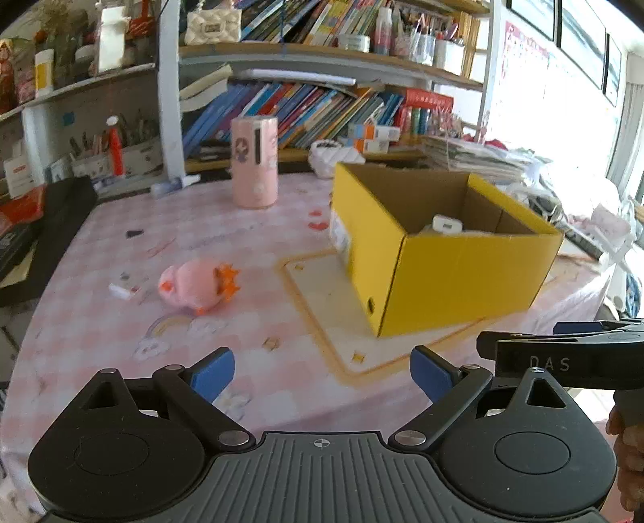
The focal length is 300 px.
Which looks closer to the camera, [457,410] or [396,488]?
[396,488]

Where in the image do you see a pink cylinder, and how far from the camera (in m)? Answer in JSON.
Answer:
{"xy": [254, 161], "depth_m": 0.476}

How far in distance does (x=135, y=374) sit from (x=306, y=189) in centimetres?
49.9

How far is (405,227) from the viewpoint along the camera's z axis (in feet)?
1.575

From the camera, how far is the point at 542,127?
1338 millimetres

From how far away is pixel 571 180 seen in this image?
4.628ft

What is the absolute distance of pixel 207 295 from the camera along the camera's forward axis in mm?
296

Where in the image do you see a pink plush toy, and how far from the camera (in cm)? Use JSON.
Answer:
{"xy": [197, 284], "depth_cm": 29.1}

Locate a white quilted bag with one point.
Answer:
(334, 155)

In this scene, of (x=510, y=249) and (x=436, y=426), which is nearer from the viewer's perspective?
(x=436, y=426)

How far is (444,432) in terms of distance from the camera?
62 mm

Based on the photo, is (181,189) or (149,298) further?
(181,189)

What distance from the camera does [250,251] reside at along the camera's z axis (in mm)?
417

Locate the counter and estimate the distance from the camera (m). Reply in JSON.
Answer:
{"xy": [101, 322], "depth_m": 0.279}

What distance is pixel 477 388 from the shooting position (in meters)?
0.078

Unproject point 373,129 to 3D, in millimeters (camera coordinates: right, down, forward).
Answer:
(139, -416, 764)

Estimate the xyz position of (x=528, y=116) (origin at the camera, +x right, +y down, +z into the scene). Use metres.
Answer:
(1.182, -0.937, 1.255)

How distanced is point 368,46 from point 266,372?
0.775m

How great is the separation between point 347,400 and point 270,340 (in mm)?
97

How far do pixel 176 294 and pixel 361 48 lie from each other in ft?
2.340

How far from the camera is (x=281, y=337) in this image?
0.293 meters
